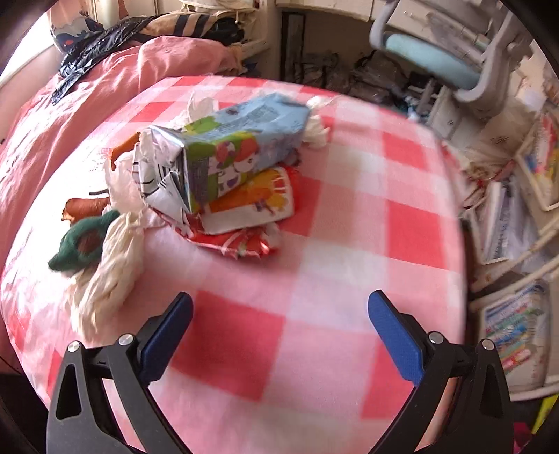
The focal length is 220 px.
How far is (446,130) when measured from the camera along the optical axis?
0.648 m

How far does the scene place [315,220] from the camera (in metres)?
0.144

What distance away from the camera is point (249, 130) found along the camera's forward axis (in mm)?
114

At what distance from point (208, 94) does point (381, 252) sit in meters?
0.286

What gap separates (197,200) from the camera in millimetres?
104

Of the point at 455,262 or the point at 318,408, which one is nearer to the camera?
the point at 318,408

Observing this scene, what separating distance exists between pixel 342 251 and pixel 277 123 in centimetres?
9.7

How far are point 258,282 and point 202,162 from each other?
7.2cm

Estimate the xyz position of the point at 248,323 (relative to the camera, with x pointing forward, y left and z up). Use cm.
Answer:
(11.0, 1.7, -4.8)

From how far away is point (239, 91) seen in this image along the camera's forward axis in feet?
0.793

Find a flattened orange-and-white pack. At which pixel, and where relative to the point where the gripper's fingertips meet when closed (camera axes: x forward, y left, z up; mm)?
[255,203], offset (-1, 16, 56)

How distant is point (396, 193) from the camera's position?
159mm

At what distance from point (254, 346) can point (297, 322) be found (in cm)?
2.7

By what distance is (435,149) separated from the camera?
7.74 inches

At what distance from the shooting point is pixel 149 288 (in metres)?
0.115

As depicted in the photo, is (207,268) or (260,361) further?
(207,268)

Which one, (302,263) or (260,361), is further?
(302,263)

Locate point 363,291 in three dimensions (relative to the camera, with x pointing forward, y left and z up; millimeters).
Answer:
(120, -51, -34)
